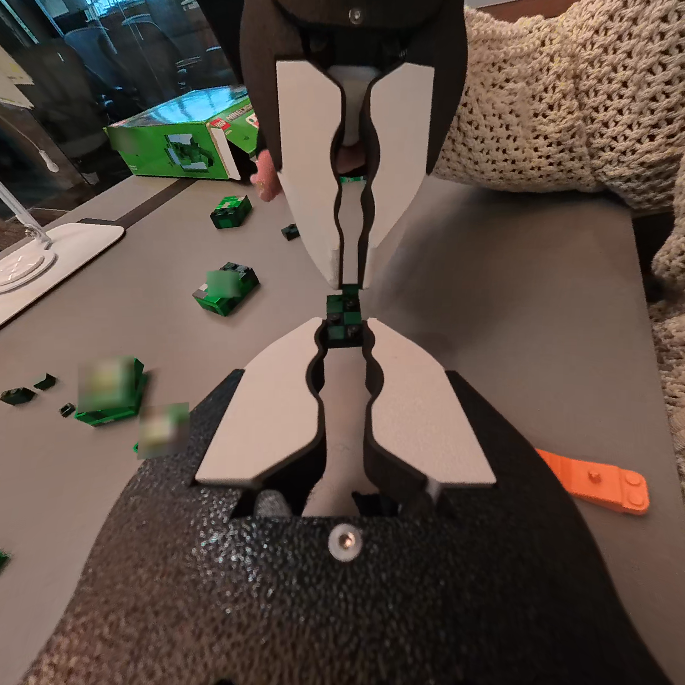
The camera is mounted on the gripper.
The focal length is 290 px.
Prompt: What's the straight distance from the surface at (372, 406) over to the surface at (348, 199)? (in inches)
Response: 12.8 inches

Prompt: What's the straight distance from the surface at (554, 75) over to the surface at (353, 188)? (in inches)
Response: 8.1 inches

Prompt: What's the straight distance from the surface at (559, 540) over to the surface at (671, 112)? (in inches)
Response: 11.6 inches

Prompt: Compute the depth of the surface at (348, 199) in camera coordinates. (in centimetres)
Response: 34.6 centimetres

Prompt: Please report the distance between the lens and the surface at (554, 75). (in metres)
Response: 0.210 metres

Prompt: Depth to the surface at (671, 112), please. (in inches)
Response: 7.5 inches

